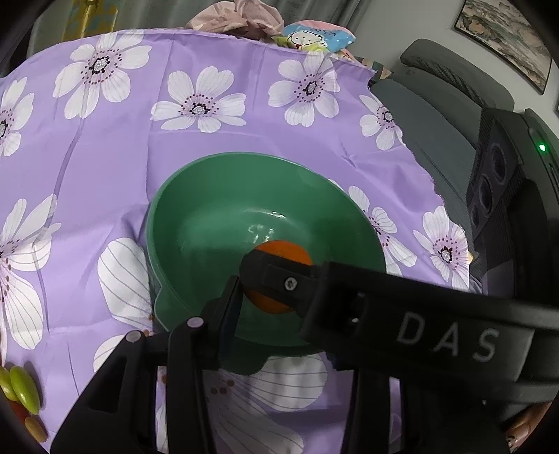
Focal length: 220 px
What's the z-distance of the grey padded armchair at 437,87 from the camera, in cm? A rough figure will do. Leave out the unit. 50
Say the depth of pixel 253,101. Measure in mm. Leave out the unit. 485
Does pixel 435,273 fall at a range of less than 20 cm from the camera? No
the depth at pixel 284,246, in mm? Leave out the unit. 113
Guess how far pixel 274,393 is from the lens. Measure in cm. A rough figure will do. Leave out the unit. 13
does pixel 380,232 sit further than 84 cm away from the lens No
